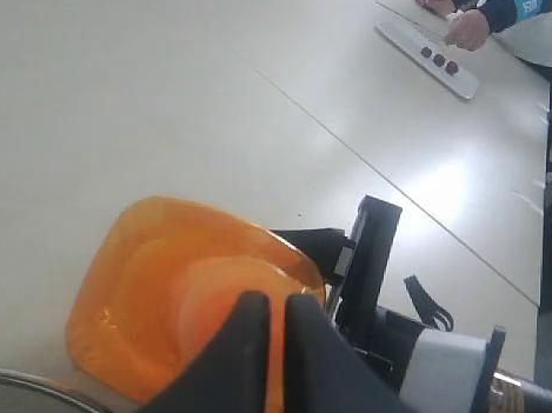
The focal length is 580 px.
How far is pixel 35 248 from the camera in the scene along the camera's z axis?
41.3 cm

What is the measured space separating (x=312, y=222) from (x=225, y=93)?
0.673 feet

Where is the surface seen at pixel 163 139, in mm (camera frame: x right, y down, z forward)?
(-112, -67, 576)

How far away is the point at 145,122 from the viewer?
579 mm

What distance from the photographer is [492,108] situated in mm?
1251

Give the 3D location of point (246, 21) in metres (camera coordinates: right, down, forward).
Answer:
(-0.045, -0.283, 0.887)

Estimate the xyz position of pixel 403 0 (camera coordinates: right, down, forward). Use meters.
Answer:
(0.337, -0.546, 1.534)

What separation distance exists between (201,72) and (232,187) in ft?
0.656

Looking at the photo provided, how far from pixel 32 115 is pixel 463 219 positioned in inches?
22.37

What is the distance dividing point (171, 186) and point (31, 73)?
16.6 cm

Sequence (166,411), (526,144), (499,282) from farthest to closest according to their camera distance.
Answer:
1. (526,144)
2. (499,282)
3. (166,411)

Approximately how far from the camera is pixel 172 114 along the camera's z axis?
2.012ft

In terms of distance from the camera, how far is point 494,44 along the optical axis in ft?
5.759

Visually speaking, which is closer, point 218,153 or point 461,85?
point 218,153

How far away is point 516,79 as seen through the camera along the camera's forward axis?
157.0cm

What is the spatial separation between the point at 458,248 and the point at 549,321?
527 mm

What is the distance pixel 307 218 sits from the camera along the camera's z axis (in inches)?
24.09

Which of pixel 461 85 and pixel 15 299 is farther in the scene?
pixel 461 85

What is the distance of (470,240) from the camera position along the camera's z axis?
2.539 ft

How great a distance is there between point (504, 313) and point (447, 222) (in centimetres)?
14.1

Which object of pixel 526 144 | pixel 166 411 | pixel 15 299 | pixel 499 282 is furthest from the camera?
pixel 526 144

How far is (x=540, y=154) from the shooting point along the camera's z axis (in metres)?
1.205
